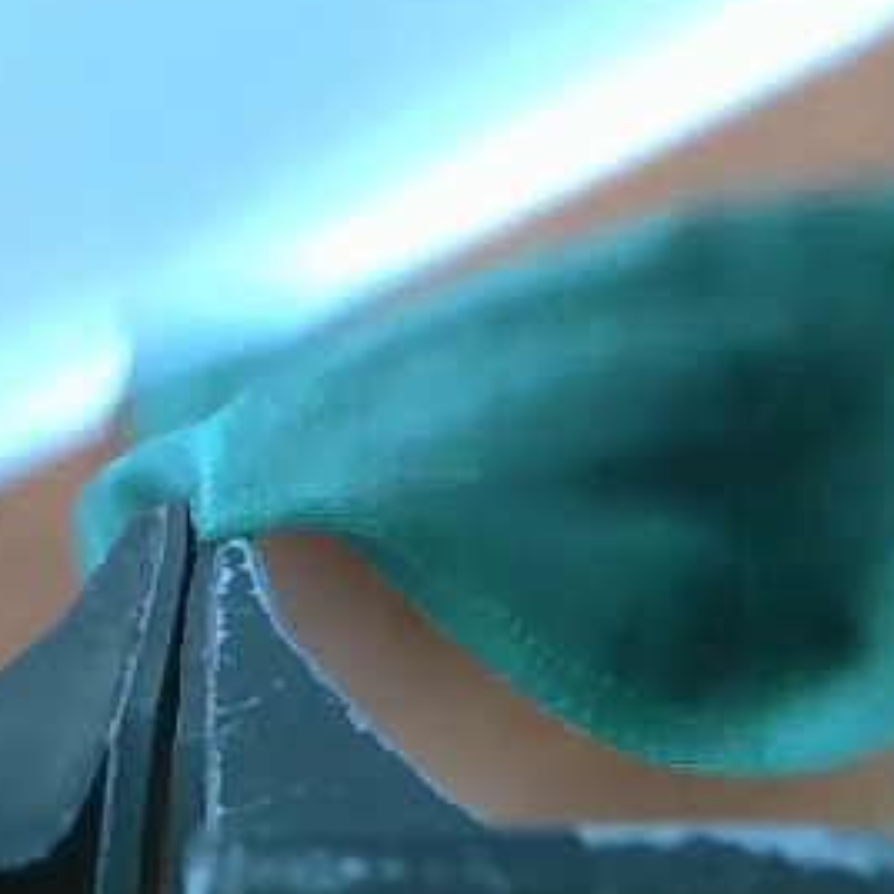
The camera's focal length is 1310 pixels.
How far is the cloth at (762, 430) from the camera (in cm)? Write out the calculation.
True span ≈ 22.6 cm
Edges: (680, 215), (882, 745)
Span in the image = √((882 - 680)² + (745 - 215)²) = 567 px
Distance = focal length · true span / span in the image = 1310 · 22.6 / 567 = 52.2 cm
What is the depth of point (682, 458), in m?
0.513
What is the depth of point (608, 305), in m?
0.549
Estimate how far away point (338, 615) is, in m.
0.528
